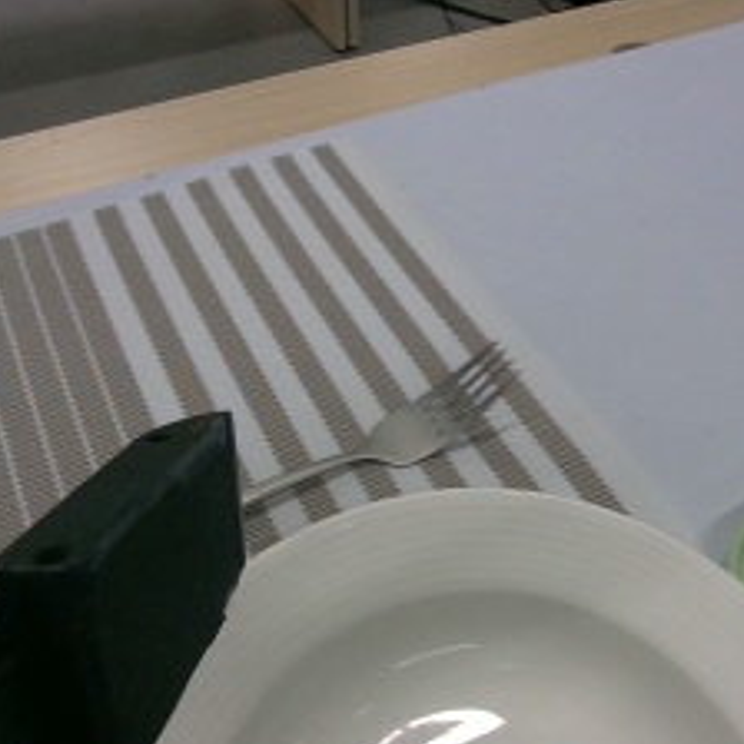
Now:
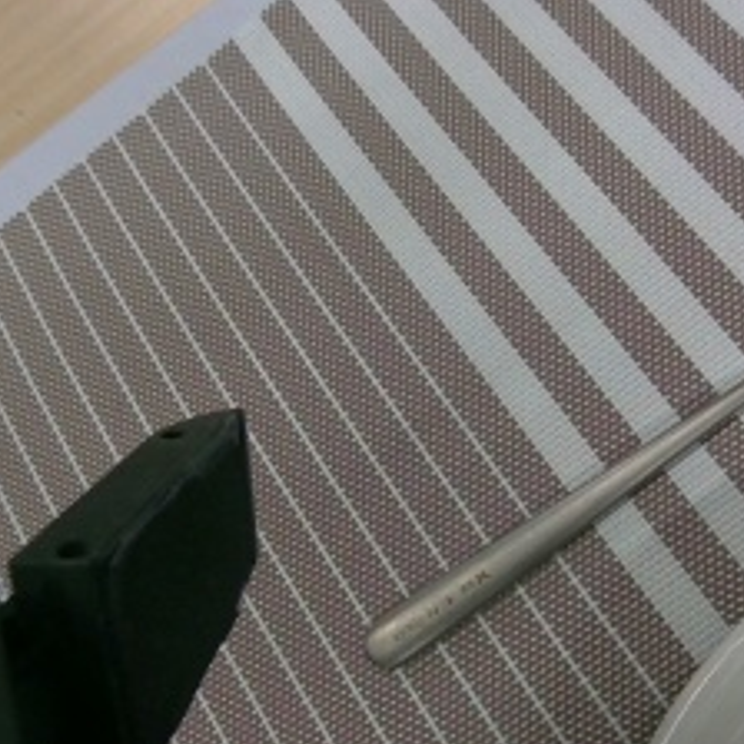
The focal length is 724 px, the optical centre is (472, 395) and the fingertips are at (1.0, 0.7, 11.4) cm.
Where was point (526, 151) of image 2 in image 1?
[237, 313]
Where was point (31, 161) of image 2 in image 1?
out of view
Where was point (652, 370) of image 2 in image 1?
[277, 447]
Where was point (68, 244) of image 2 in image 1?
out of view
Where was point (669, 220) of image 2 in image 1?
[314, 367]
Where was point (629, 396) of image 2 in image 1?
[257, 460]
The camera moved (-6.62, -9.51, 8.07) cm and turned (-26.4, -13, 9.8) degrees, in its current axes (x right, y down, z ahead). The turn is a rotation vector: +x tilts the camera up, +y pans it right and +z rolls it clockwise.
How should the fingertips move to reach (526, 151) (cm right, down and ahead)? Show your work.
In image 1: (237, 313)
Lens distortion: small
Corrected for the turn = (237, 313) rotated by (26.4, 13, -9.8) degrees = (345, -21)
Disparity in x = 345 - 526 = -181 px
Pixels from centre = 345 - 472 = -127 px
Depth = (focal length * move right - pixels from centre * move ahead) / disparity = (724 * (-6.62) - (-127) * 8.07) / (-181) = (-4792.88 - (-1024.89)) / (-181) = -3767.99 / (-181) = 20.8 cm
Right of the camera = (x - centre x) * depth / focal length = (526 - 472) * 20.8 / 724 = 1.6 cm
Down from the camera = (y - centre y) * depth / focal length = (151 - 395) * 20.8 / 724 = -7.0 cm
From the fingertips = (right, down, depth) - fingertips = (1.6, -7.0, 20.8) - (1.0, 0.7, 11.4) = (0.6, -7.7, 9.4) cm
If I closed now, would that point be between the fingertips? no
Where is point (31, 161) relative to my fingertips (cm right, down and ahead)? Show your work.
In image 1: out of view, so can't triangulate
Estimated depth ~ 24.7 cm
Right of the camera ~ -15.2 cm
Down from the camera ~ -8.1 cm
From the fingertips = (right, down, depth) - fingertips = (-15.2, -8.1, 24.7) - (1.0, 0.7, 11.4) = (-16.2, -8.8, 13.3) cm
If I closed now, would that point be between the fingertips? no
